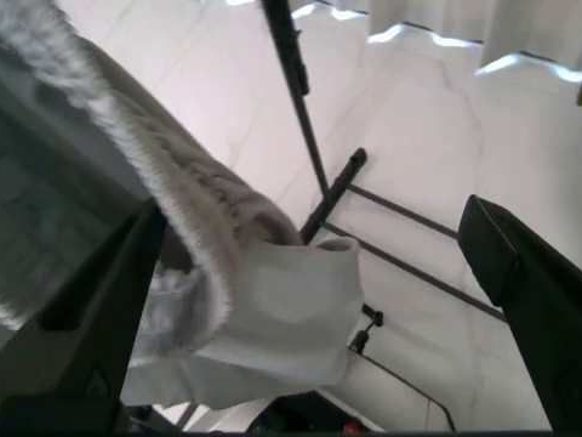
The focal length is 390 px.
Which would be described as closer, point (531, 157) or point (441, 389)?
point (441, 389)

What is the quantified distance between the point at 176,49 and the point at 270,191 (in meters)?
0.877

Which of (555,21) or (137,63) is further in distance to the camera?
(137,63)

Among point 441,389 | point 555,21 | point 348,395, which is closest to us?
point 348,395

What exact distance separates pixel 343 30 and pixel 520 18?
0.608 meters

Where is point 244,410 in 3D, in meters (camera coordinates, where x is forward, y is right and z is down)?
(0.760, -0.092, 0.377)

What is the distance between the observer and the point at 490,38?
119.7 cm

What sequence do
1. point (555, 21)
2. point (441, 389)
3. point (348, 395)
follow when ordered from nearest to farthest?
point (348, 395)
point (441, 389)
point (555, 21)

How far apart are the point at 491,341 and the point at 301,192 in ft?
2.167

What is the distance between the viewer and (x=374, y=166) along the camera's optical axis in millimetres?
1221

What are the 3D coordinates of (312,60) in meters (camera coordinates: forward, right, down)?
(1.464, 0.080, -0.596)

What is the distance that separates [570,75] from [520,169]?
365mm

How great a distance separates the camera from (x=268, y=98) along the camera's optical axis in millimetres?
1433

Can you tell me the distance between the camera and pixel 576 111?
3.749 ft

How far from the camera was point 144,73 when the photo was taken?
5.388ft

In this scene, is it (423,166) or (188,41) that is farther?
(188,41)

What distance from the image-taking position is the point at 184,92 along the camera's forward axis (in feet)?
5.063

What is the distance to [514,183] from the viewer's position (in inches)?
43.26

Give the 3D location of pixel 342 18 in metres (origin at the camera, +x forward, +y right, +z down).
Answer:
(1.531, 0.204, -0.788)

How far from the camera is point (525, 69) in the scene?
48.97 inches

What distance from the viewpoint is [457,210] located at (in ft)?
3.600

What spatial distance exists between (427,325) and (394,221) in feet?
0.989

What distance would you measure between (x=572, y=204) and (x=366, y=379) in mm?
765
